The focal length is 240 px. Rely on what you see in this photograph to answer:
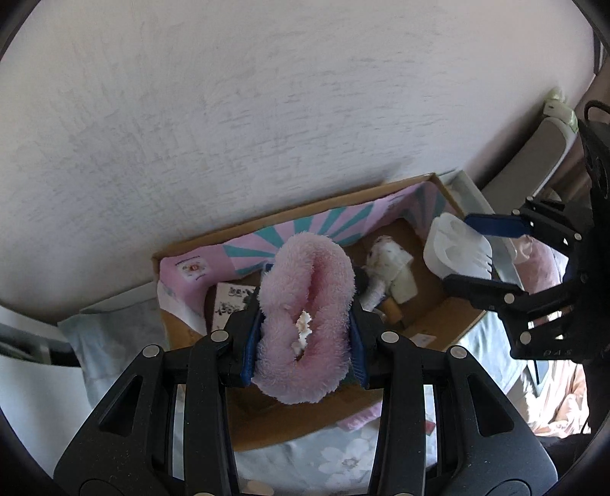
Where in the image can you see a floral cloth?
(336,462)

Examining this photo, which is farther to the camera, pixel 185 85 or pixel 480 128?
pixel 480 128

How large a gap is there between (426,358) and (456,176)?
38.5 centimetres

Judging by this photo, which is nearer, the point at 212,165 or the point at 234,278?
the point at 212,165

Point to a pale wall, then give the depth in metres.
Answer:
[267,115], 0.134 metres

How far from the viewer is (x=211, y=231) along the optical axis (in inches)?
8.27

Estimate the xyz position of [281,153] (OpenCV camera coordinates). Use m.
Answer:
(-0.017, -0.064, 0.168)

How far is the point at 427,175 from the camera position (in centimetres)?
23.7

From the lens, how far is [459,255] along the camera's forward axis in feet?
0.472

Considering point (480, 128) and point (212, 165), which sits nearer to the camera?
point (212, 165)

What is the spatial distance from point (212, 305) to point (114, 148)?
18.9cm

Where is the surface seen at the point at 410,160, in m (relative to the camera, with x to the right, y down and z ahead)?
(0.122, -0.089, 0.239)

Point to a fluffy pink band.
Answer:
[305,305]

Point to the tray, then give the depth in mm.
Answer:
[458,254], 145 mm

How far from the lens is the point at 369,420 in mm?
188

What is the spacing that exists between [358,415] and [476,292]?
0.167 m

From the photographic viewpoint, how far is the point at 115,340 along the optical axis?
8.30 inches

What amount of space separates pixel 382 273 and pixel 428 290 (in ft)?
0.278

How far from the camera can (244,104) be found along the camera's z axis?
121mm

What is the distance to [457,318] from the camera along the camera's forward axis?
0.198 metres

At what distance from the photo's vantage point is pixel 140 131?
102 millimetres
